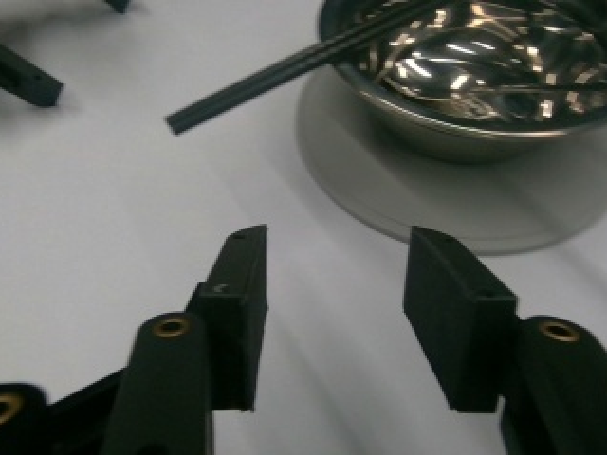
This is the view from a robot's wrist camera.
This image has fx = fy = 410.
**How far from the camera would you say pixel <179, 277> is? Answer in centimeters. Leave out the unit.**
17.1

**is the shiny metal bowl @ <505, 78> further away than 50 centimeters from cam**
nope

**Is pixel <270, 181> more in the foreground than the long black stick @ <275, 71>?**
nope

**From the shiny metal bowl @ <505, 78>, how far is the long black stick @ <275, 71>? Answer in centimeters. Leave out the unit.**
12.8

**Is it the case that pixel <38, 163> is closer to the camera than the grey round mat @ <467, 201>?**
nope

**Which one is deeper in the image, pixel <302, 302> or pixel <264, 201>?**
pixel <264, 201>

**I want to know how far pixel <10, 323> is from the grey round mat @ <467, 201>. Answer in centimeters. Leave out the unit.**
19.6

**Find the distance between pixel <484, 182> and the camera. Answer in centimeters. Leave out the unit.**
18.4

